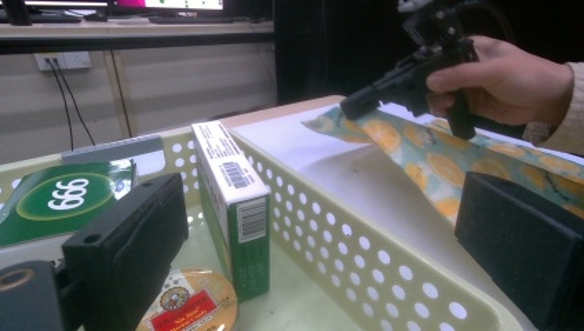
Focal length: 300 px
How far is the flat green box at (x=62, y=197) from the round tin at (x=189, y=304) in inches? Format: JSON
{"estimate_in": 4.3}
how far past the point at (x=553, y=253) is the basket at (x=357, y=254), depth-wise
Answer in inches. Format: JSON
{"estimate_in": 5.2}
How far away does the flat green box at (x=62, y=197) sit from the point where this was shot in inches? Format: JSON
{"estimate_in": 7.7}
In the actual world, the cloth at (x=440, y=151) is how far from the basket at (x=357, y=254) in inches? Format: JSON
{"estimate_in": 8.4}
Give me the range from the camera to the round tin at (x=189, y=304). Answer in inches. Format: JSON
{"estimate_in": 7.6}
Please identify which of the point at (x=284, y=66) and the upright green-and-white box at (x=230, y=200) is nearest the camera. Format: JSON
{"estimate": "upright green-and-white box at (x=230, y=200)"}
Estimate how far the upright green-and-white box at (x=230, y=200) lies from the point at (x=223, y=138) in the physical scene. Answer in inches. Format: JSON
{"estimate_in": 3.7}
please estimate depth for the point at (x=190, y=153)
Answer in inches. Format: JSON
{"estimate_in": 12.1}
